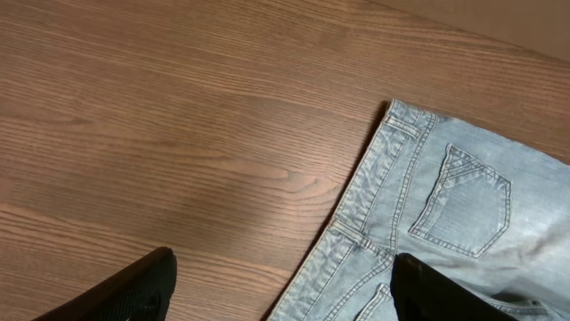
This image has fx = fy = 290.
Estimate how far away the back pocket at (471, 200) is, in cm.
40.6
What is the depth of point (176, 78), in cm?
36.6
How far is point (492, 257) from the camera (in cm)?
39.3
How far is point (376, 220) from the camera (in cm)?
38.0
